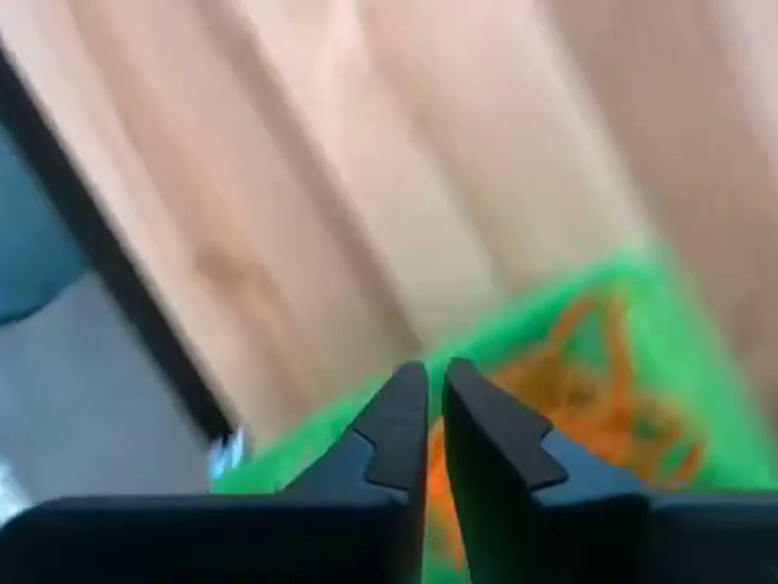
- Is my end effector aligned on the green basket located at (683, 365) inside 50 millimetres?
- no
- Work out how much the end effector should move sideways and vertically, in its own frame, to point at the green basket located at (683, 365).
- 88 millimetres to the right, 29 millimetres down
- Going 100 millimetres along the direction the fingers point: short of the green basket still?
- no
